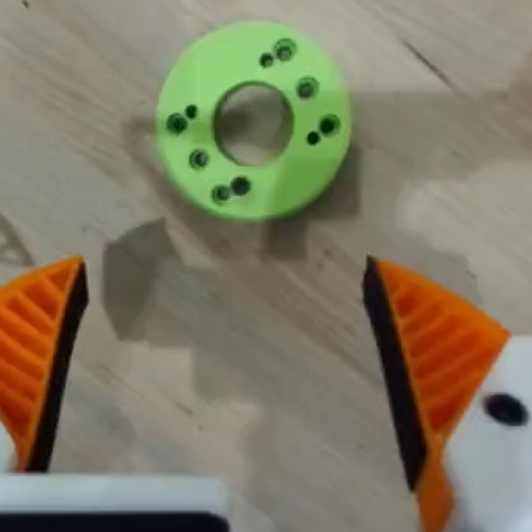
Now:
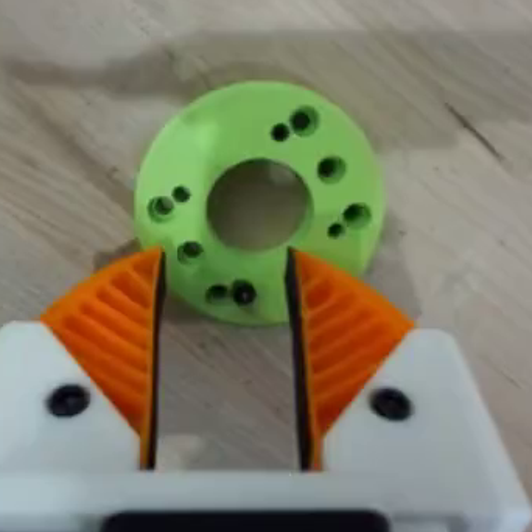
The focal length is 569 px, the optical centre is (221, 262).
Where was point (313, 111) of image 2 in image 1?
[292, 42]
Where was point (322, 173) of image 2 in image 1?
[301, 92]
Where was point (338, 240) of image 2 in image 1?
[315, 146]
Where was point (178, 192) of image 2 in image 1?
[189, 110]
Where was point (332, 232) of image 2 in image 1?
[310, 139]
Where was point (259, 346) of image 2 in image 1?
[260, 246]
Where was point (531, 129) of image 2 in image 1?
[473, 58]
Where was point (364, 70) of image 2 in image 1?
[335, 16]
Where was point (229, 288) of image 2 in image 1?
[229, 186]
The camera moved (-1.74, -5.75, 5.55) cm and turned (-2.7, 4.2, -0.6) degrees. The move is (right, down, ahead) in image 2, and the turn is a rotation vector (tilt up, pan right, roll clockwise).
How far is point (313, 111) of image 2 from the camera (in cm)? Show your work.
Match in image 1: (292, 42)
Lens distortion: small
Corrected for the turn = (292, 42) rotated by (2.7, -4.2, 0.6) degrees = (253, 13)
Shift in y = 13 − 111 = -98 px
Pixels from centre = 13 − 262 = -249 px
Depth = (focal length × move down − pixels from centre × move ahead) ÷ shift = (569 × (-5.75) − (-249) × 5.55) ÷ (-98) = (-3271.75 − (-1381.95)) ÷ (-98) = -1889.8 ÷ (-98) = 19.3 cm
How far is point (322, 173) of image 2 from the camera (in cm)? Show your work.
Match in image 1: (301, 92)
Lens distortion: small
Corrected for the turn = (301, 92) rotated by (2.7, -4.2, 0.6) degrees = (262, 64)
Shift in y = 64 − 173 = -109 px
Pixels from centre = 64 − 262 = -198 px
Depth = (focal length × move down − pixels from centre × move ahead) ÷ shift = (569 × (-5.75) − (-198) × 5.55) ÷ (-109) = (-3271.75 − (-1098.9)) ÷ (-109) = -2172.85 ÷ (-109) = 19.9 cm
